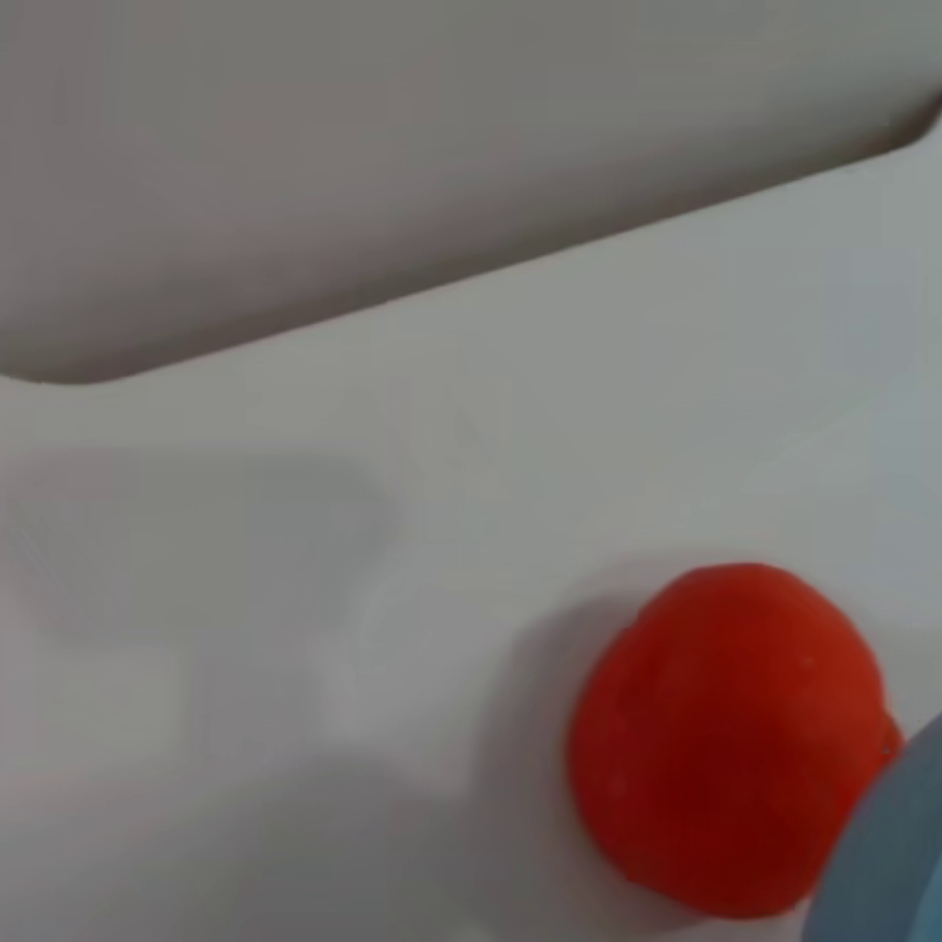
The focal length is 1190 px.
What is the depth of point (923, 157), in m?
0.440
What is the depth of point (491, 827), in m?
0.303
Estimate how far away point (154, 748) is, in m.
0.295
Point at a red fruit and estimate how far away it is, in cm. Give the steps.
Pixel: (732, 731)
Endpoints: (638, 881), (817, 595)
Size in pixels = sqrt((817 - 638)**2 + (881 - 595)**2) = 337 px
Physical size ~ 8.1 cm
Depth = focal length * physical size / size in pixels = 1190 * 8.1 / 337 = 28.6 cm
